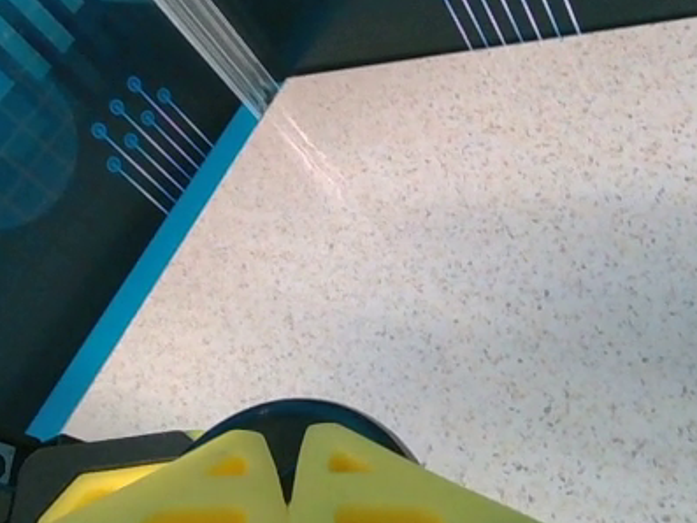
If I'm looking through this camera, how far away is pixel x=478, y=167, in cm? Somewhere near 59.1 centimeters.
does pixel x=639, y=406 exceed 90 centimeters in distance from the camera No.
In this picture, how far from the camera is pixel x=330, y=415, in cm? I'd estimate 10.8 centimeters.
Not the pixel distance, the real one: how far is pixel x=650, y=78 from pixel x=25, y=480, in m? I'd say 0.543 meters.
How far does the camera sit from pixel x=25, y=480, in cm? It's 13.9 centimeters away.
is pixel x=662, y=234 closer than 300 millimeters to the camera No.
